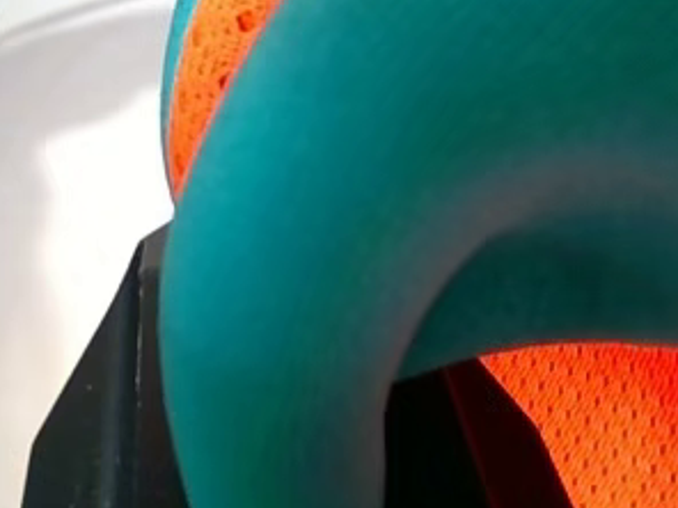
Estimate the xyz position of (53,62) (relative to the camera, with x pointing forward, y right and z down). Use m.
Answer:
(0.427, -0.141, -0.094)

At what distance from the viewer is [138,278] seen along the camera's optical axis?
0.075 metres

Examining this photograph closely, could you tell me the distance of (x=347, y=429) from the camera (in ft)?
0.193

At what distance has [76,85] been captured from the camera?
0.414 m

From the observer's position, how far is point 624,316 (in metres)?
0.070

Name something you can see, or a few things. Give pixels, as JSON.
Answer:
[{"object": "teal strap", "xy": [443, 62]}]

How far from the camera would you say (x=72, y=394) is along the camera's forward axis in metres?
0.067

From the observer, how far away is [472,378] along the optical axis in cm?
7.0

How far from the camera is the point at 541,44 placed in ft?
0.180

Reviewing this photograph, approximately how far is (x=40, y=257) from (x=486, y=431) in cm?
30.2

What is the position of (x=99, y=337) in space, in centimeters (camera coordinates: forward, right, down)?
(7.1, -1.9, 0.7)

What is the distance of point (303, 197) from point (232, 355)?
0.011 m

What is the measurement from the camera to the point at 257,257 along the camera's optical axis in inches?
2.15
